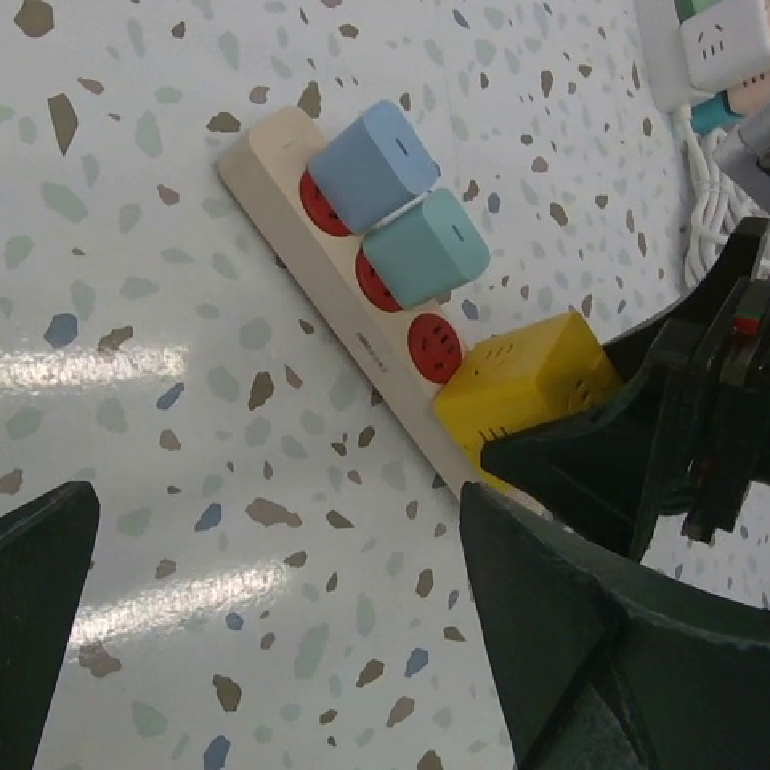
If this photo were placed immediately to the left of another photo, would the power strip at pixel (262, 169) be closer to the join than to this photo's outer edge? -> No.
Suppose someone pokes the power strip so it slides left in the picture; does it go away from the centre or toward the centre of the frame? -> Away from the centre.
